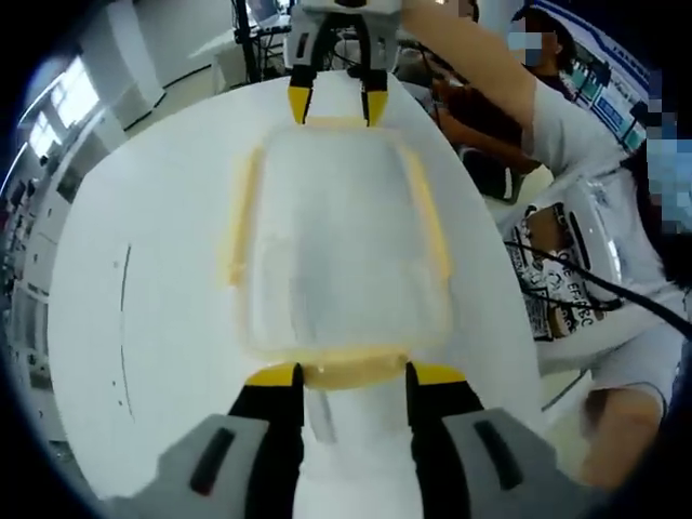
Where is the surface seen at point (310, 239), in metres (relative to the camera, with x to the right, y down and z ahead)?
(-0.046, -0.022, 0.253)

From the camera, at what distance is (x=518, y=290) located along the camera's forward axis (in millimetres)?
233

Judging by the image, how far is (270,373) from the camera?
9.2 cm

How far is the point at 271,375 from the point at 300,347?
0.397ft

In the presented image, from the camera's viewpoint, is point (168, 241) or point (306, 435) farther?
point (168, 241)

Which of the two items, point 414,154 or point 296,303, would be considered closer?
point 296,303

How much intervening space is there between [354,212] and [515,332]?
0.247m

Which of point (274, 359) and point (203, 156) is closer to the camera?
point (274, 359)

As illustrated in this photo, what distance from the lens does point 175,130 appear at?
0.372 meters

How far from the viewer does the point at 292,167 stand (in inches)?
11.56

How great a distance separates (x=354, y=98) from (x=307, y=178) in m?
0.244

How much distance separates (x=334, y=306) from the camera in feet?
0.734

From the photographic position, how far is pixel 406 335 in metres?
0.213

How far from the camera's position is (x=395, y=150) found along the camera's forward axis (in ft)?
1.025

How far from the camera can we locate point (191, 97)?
180.5cm

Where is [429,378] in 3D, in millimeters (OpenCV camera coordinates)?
(34, 52, 85)

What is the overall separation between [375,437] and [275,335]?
145 mm
